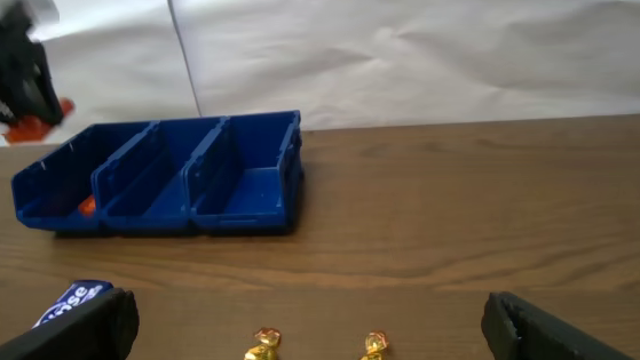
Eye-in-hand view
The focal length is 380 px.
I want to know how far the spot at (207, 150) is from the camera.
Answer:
That's 40.5 centimetres.
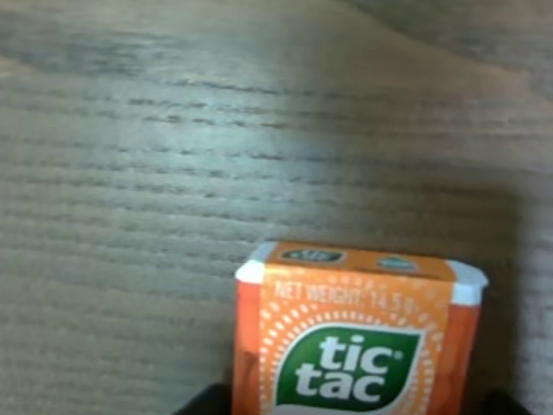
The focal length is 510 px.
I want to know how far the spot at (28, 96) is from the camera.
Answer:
That's 9.2 centimetres.
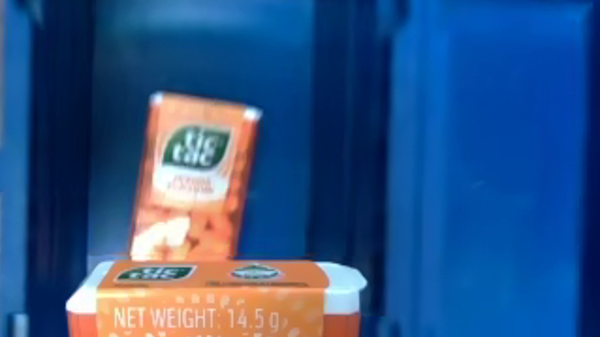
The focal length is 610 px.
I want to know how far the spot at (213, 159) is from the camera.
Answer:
That's 20.0 centimetres.
